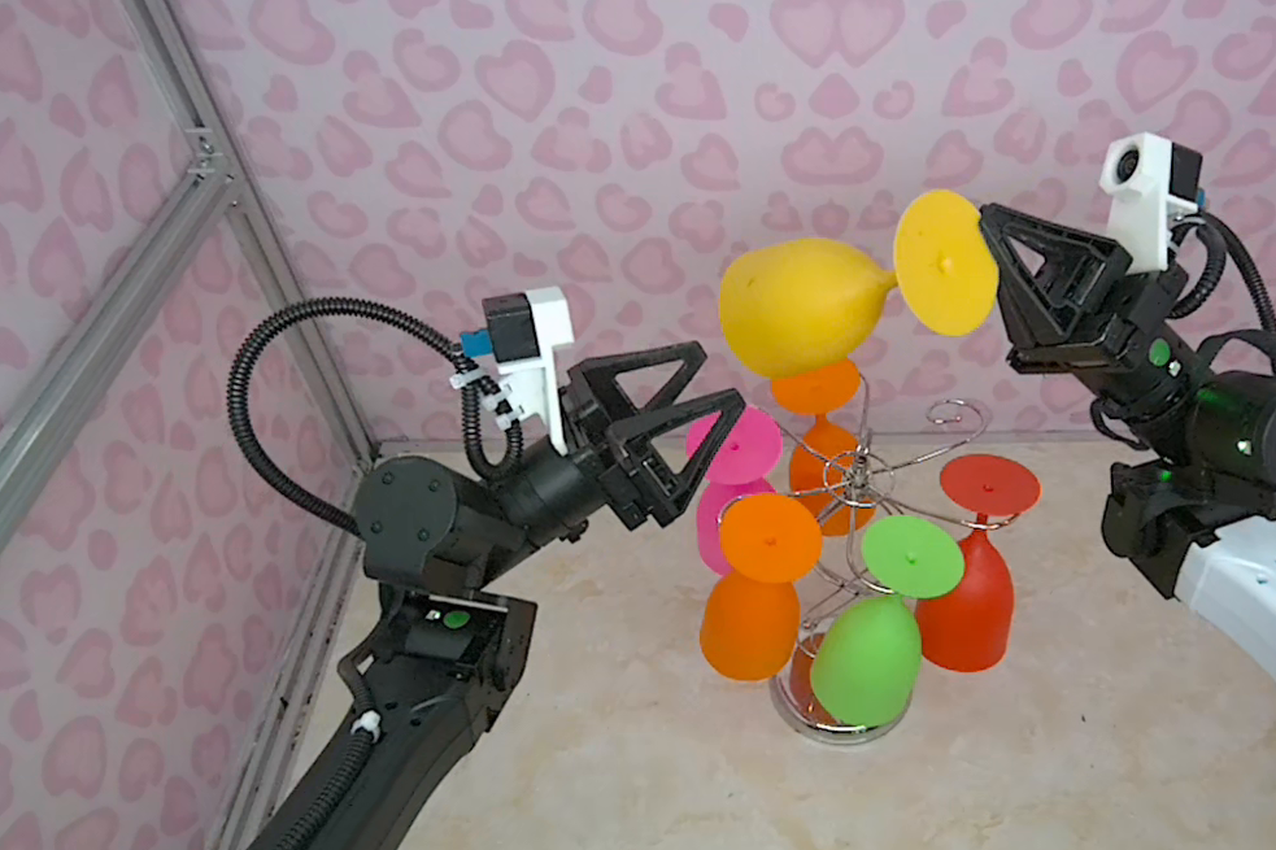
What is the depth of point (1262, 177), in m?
0.993
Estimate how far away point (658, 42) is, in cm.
89.7
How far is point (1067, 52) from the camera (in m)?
0.904
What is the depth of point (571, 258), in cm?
106.5
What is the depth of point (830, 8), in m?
0.878
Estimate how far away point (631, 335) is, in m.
1.143
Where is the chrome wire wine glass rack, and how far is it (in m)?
(852, 485), 0.760 m
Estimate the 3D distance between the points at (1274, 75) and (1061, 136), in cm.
19.7
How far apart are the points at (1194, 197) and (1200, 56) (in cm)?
45.4
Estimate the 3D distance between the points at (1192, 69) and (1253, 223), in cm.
19.9
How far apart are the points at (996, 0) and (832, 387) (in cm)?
39.1
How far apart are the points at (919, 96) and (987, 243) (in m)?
0.491
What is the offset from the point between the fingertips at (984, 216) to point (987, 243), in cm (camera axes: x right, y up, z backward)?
0.2, -1.4, -0.2
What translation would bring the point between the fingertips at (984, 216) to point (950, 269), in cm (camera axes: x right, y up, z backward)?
-2.0, -3.1, 0.9
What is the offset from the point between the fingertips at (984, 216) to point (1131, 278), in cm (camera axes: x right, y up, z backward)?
8.5, -2.9, -1.7
